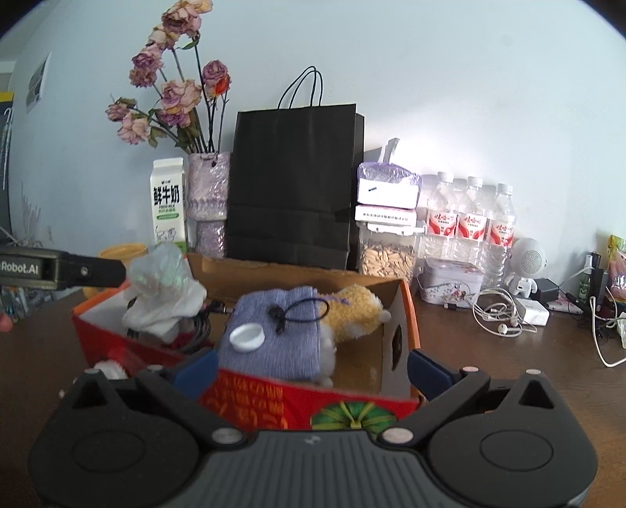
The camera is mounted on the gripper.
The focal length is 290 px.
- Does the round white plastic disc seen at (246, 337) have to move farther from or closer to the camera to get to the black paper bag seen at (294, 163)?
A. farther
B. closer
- A. farther
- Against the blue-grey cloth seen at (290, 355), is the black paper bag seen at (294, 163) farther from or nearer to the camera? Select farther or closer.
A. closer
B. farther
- B. farther
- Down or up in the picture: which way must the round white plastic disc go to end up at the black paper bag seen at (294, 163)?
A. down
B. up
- B. up
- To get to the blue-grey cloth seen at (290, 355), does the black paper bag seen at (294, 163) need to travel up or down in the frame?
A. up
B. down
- B. down
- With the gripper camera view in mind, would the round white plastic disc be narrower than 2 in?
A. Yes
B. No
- A. Yes
